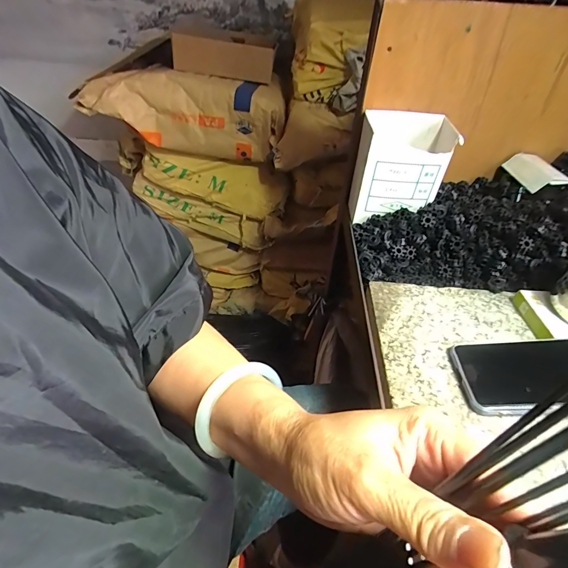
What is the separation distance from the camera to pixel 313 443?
164mm

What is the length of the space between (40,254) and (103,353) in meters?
0.058

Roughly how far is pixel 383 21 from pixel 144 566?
583mm

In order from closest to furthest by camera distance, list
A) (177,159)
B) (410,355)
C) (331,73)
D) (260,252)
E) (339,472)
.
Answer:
(339,472) < (410,355) < (331,73) < (177,159) < (260,252)

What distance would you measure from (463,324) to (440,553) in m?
0.314

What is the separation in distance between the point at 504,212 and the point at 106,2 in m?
1.486

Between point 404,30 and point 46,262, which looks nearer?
point 46,262

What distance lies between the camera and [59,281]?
0.180 meters

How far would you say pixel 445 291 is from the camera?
43.8 centimetres

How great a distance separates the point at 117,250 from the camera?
0.835ft

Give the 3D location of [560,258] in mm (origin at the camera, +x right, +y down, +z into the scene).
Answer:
(350, -32, 443)

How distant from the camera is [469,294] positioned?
0.436 meters

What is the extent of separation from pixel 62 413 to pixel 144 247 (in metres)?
0.148

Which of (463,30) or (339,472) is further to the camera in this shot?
(463,30)

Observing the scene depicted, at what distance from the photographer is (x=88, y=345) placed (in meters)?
0.180

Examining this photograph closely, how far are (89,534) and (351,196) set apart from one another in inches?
20.27

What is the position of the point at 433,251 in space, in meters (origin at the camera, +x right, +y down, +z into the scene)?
(0.208, -0.045, 0.487)

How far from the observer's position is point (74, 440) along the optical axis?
0.180 metres

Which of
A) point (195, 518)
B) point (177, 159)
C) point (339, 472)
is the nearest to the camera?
point (339, 472)

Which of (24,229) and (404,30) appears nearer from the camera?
(24,229)

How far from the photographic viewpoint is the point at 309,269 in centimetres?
130.5

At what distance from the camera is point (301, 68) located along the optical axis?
0.945 meters

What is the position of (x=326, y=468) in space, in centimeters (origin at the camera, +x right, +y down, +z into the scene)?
(1.8, 7.9, 15.1)
